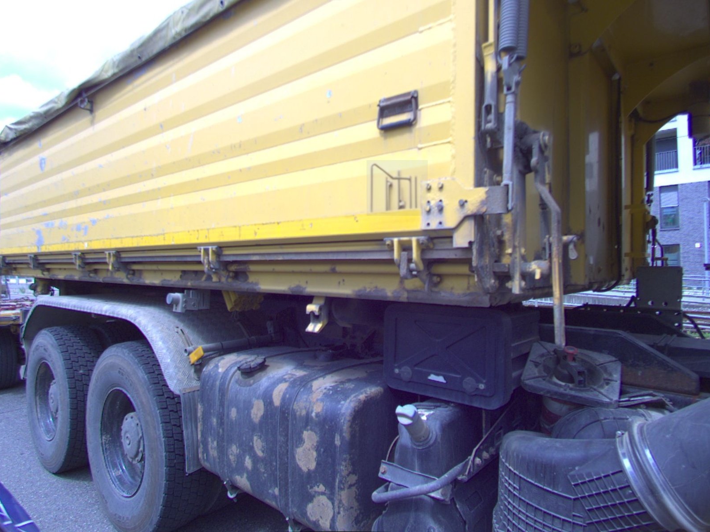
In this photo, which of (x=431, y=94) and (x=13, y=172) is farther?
(x=13, y=172)

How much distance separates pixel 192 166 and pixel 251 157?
330 millimetres

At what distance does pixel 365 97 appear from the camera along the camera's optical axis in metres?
1.31

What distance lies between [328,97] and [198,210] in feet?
2.84

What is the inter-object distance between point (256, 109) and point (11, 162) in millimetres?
3325

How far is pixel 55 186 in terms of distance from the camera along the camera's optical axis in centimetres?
285

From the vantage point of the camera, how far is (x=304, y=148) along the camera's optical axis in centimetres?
182

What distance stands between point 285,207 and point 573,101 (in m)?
0.92

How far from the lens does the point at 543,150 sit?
106 centimetres

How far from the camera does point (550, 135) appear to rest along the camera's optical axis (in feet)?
4.20

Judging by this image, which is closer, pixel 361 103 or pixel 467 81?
pixel 467 81

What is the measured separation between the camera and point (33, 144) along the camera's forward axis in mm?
3169

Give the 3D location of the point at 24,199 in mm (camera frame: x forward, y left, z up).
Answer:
(3313, 2548, 502)

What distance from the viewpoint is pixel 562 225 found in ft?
4.12

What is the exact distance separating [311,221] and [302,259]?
300 millimetres

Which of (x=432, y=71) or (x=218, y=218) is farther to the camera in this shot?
(x=218, y=218)

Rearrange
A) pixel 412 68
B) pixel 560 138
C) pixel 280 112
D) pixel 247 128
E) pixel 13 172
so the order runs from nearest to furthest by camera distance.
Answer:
pixel 412 68, pixel 560 138, pixel 280 112, pixel 247 128, pixel 13 172

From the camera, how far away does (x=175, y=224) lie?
6.53 feet

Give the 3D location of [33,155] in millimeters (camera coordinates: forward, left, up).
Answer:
(3174, 2373, 792)

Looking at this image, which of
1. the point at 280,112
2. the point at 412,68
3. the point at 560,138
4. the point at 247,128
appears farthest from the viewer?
the point at 247,128

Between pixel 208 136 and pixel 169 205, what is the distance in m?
0.33

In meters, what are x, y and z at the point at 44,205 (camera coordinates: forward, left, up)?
(2.98, 2.15, 0.41)

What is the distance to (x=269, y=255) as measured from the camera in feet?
5.01
